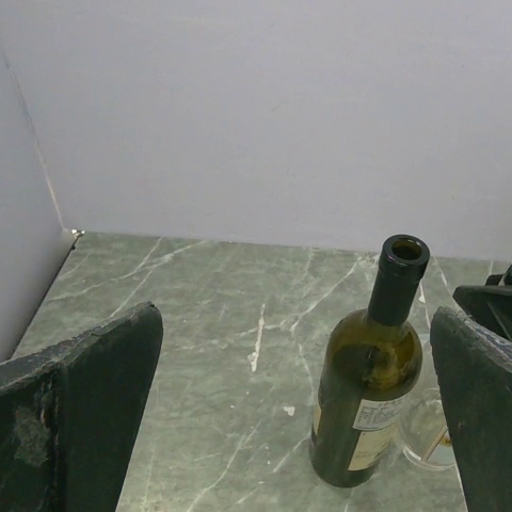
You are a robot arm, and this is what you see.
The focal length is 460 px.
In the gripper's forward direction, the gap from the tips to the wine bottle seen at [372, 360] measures 7.2 centimetres.
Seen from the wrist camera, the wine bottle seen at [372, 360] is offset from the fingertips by 4.8 centimetres right.
